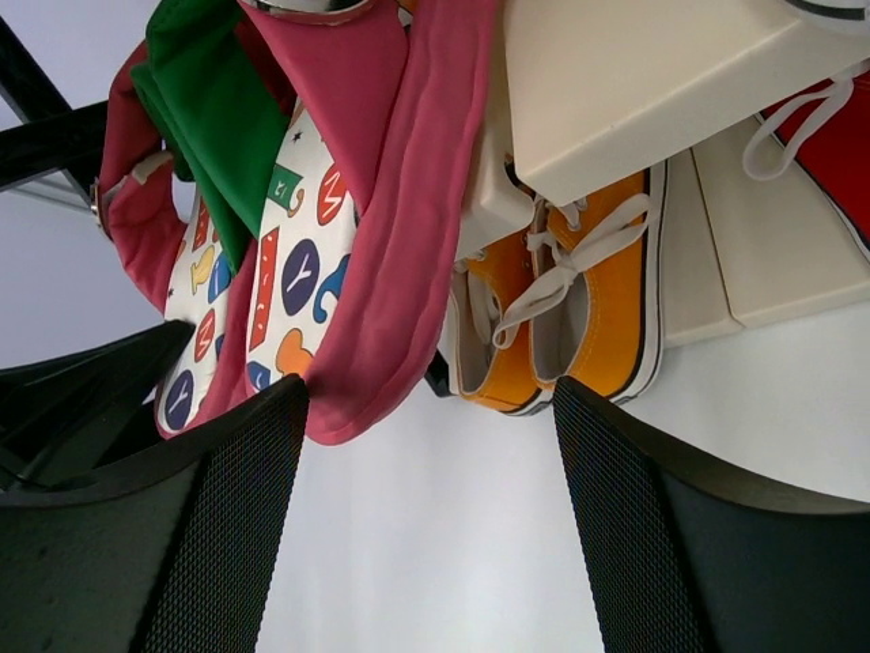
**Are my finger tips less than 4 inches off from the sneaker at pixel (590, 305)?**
No

